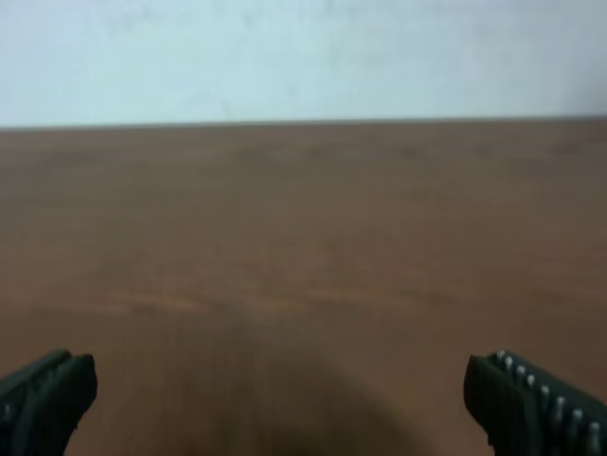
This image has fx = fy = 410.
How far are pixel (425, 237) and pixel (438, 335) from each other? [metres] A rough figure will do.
0.11
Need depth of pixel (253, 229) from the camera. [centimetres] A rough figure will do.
38
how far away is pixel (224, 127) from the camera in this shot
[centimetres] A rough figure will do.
57
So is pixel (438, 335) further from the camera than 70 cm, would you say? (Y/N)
N
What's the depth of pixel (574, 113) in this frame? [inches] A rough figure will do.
24
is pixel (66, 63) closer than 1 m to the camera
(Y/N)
Y
